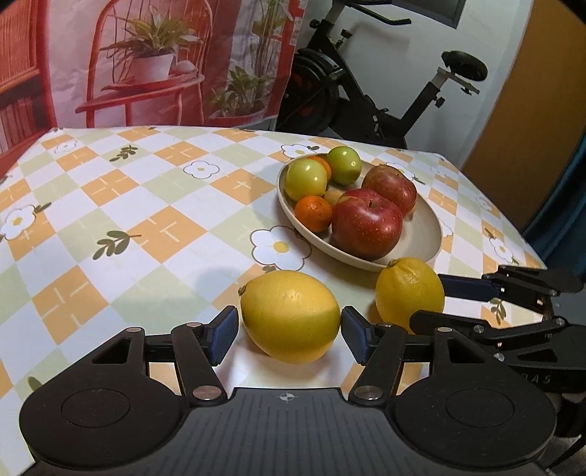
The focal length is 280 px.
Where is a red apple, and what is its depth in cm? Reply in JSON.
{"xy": [367, 222], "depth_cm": 21.2}
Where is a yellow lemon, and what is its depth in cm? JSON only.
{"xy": [289, 313], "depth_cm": 14.0}
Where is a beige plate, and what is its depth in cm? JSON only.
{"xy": [420, 240], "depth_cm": 29.3}
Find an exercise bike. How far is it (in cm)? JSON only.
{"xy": [312, 106], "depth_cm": 123.4}
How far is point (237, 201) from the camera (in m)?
0.282
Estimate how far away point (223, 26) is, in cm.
68.3
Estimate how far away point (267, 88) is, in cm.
107.6
